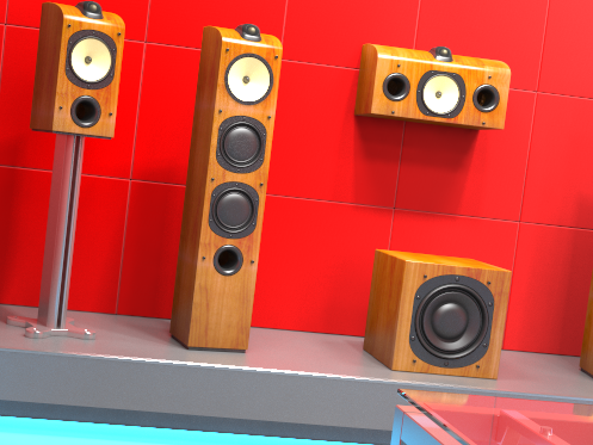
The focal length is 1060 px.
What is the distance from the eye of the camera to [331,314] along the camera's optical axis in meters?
4.02

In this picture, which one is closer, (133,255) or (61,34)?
(61,34)

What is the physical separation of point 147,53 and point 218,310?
3.40ft

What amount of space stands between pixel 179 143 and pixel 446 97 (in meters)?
0.97

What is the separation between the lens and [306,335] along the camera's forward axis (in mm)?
3921

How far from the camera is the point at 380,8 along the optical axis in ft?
13.0

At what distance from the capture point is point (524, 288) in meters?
4.17

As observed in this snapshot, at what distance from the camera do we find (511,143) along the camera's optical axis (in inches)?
162

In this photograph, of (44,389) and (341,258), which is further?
(341,258)

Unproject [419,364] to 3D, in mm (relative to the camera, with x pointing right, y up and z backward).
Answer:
(395, -459, -3457)

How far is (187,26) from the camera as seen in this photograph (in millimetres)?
3825

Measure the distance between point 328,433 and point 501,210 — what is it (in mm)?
1211

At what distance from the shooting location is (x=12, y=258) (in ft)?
12.3

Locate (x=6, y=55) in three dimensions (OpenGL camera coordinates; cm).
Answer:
(-103, 59, -370)

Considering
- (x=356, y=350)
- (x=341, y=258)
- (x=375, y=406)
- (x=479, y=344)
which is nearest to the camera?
(x=375, y=406)

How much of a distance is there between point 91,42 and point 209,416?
123 cm

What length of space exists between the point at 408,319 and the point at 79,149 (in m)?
1.18

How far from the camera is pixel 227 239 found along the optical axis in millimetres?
3357

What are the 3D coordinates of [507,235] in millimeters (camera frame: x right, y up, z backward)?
(807, -51, -4137)

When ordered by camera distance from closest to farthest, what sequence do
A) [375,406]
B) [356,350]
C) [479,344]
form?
[375,406] < [479,344] < [356,350]

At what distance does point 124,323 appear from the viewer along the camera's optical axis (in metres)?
3.68

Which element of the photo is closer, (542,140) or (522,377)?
(522,377)

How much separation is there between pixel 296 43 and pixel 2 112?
1097 mm
